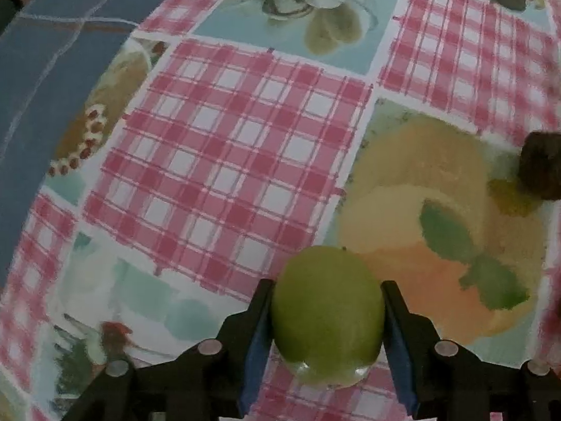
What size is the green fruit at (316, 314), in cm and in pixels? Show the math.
True size ≈ 3.5 cm
Endpoints: (271, 311), (384, 321)
Size in pixels = √((384 − 271)² + (321 − 311)²) = 113 px
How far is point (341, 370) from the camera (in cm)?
8.5
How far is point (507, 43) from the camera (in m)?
0.18
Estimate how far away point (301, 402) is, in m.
0.12
